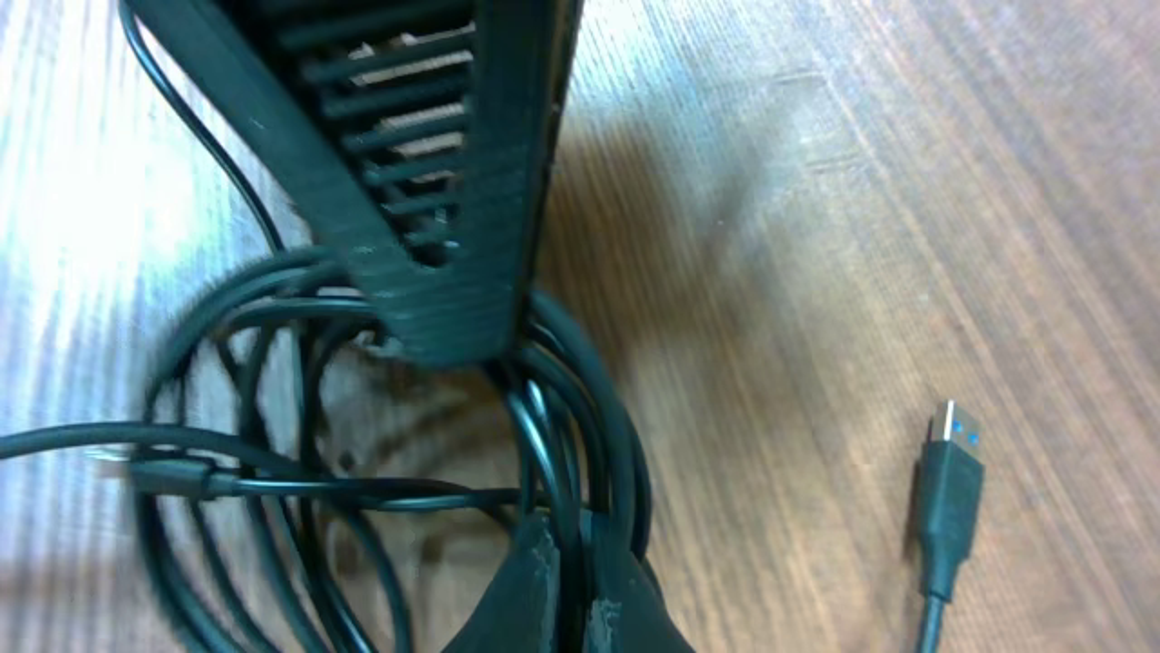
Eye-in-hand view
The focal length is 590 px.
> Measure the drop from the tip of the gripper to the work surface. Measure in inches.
approx. 2.1 inches
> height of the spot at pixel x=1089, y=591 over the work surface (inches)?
approx. 0.0 inches
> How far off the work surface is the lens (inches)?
approx. 6.1 inches
